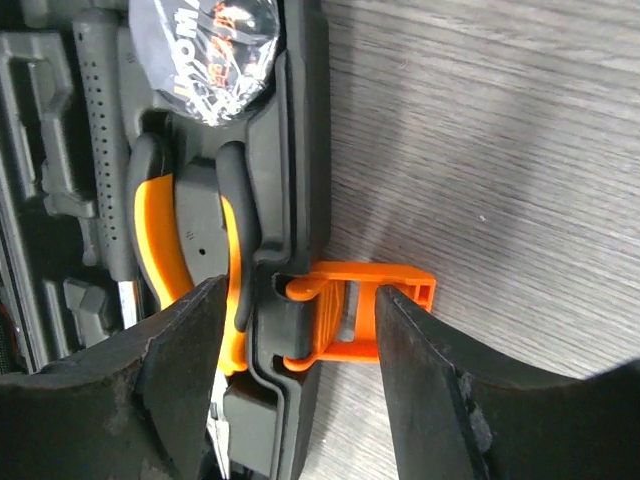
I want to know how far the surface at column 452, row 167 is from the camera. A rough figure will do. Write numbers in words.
One hundred thirty-six millimetres
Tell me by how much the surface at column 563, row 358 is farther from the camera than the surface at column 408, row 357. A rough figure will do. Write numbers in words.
Forty-two millimetres
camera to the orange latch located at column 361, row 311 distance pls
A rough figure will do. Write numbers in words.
One hundred sixty-two millimetres
